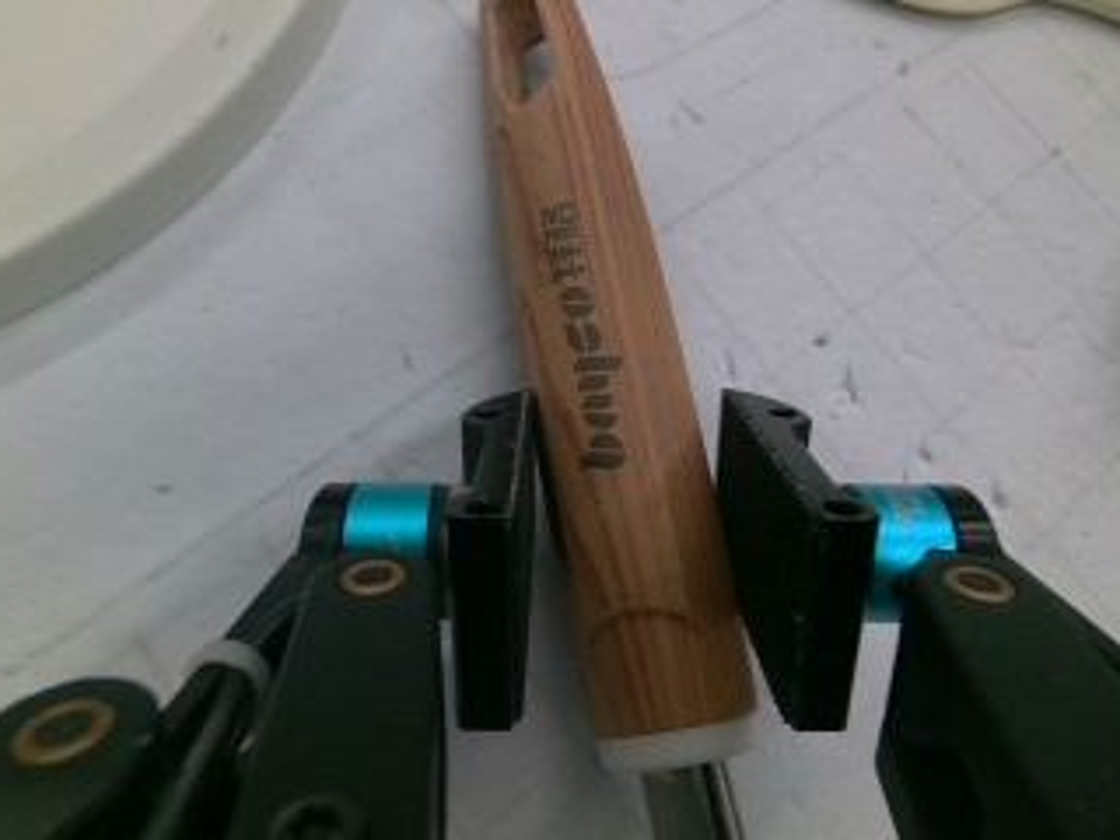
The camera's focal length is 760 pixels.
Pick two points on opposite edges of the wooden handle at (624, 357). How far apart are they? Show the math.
Real span: about 1.9 cm
Edges: (528, 375), (679, 347)
Span in the image = sqrt((679 - 528)^2 + (375 - 347)^2) = 154 px
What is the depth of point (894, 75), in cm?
14.4
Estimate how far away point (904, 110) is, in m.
0.143
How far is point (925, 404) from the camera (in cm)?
12.7
